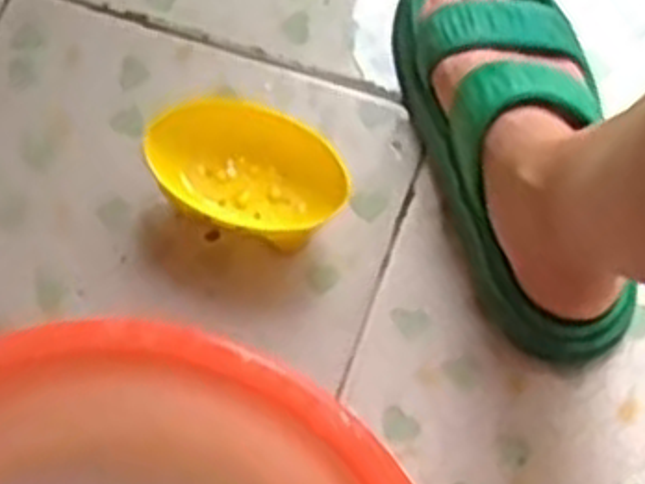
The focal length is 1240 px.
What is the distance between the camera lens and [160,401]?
0.68 m

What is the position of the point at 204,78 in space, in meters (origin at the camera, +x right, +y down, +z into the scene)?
(-0.078, -0.108, 0.818)

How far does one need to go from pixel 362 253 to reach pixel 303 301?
1.88 inches

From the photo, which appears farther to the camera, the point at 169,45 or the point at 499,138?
the point at 169,45

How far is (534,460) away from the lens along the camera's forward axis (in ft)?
2.42

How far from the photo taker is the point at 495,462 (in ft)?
2.42

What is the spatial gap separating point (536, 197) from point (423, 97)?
0.15 metres

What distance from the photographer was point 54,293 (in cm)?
76.8

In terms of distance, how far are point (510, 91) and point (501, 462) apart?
0.714 ft

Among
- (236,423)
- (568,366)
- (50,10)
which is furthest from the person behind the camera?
(50,10)

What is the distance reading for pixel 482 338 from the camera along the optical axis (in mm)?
759

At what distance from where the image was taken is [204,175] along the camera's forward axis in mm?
762

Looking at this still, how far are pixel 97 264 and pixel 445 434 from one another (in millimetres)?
240

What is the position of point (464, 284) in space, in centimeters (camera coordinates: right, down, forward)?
(8.7, 2.6, 77.1)

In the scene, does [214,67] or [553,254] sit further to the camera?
[214,67]

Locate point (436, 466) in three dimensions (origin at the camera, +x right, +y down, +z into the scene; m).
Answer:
(0.068, 0.133, 0.737)

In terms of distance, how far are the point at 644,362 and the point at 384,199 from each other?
0.19 metres

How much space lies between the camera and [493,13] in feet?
2.54

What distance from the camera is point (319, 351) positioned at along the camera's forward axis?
76.0 centimetres

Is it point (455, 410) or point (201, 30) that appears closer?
point (455, 410)

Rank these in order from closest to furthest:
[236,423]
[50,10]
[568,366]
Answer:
[236,423], [568,366], [50,10]

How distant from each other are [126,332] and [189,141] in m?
0.17

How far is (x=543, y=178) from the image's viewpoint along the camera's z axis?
2.142 ft
